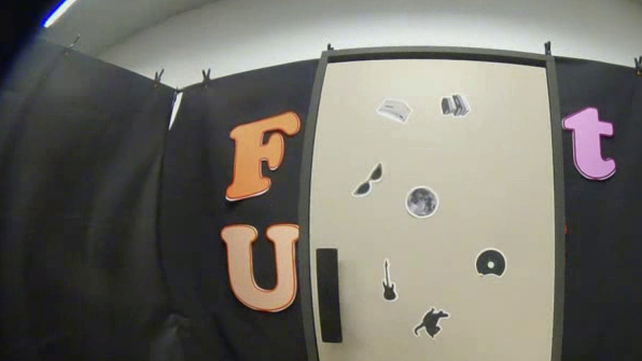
Prompt: Give me the difference in range between point x=237, y=112 and point x=514, y=234, the first being farther.
Response: 89.5cm.

Prompt: what depth is point x=567, y=321 at
Response: 73.2cm.

Prompt: closer to camera: point x=625, y=353 or the dark vertical handle at x=328, y=294?
Response: The dark vertical handle at x=328, y=294.

Prompt: As seen in the photo, which lies farther from the camera: point x=604, y=341 or point x=393, y=272?
Response: Point x=604, y=341.

Prompt: Distance of the shoe cabinet at x=433, y=264 from the lens?
Response: 44.3cm.

Prompt: Distance of point x=463, y=54 from the lens?
Response: 50.8cm.

